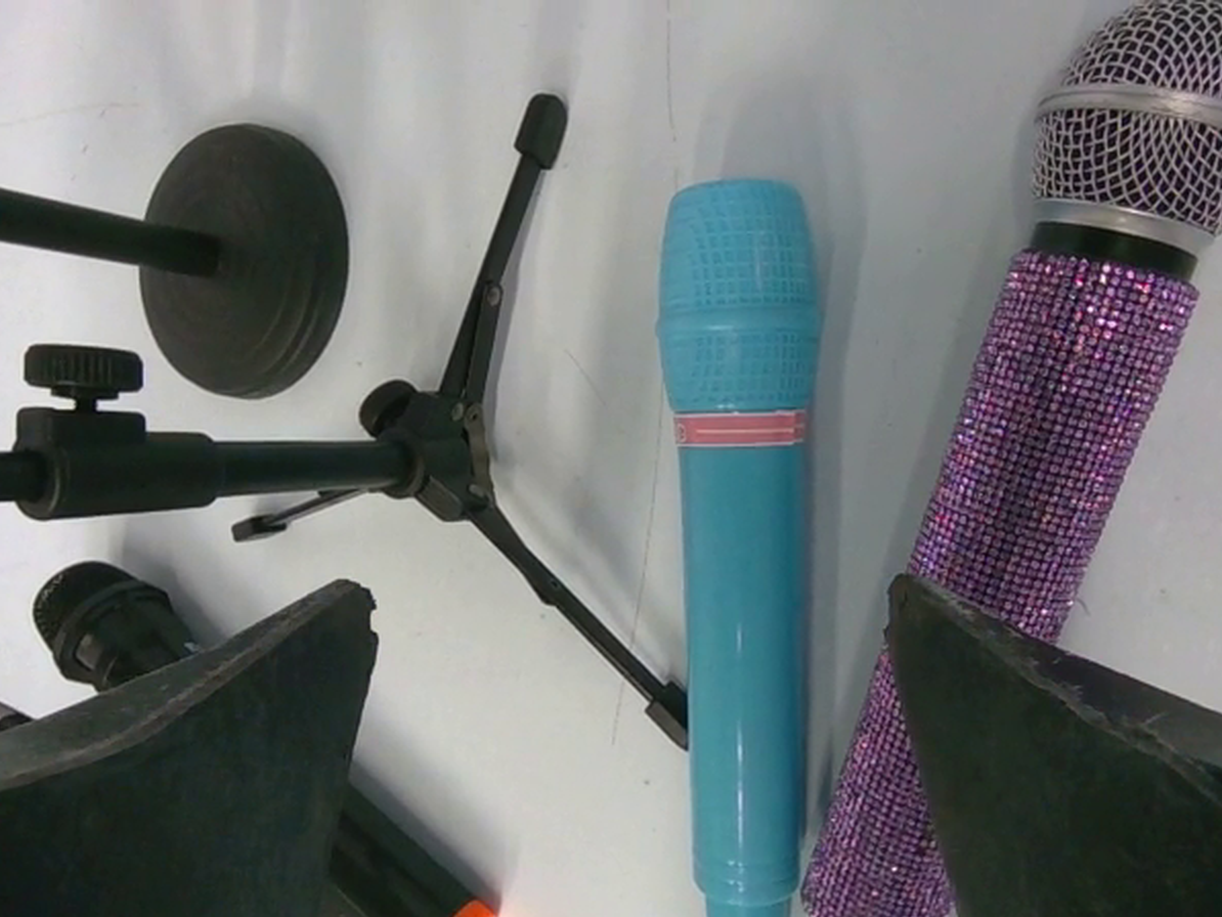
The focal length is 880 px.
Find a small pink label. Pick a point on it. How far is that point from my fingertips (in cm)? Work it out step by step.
Where the fingertips would meet: at (628, 596), depth: about 14.9 cm
Small pink label: at (705, 428), depth: about 23.7 cm
Ahead = object depth - fingertip depth = 23.7 - 14.9 = 8.8 cm
Right of the fingertips: about 2.0 cm
Down from the fingertips: about -3.5 cm
Straight-line distance = sqrt(ahead^2 + right^2 + down^2) = sqrt(8.8^2 + 2.0^2 + (-3.5)^2) = 9.7 cm
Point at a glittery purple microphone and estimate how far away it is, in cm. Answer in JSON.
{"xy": [1169, 107], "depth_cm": 17.6}
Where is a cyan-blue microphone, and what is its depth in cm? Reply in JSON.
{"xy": [742, 322], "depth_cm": 22.7}
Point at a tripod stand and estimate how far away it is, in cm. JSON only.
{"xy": [91, 465], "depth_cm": 18.2}
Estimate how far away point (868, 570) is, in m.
0.26
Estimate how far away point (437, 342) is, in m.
0.32
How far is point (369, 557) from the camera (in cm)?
34.6
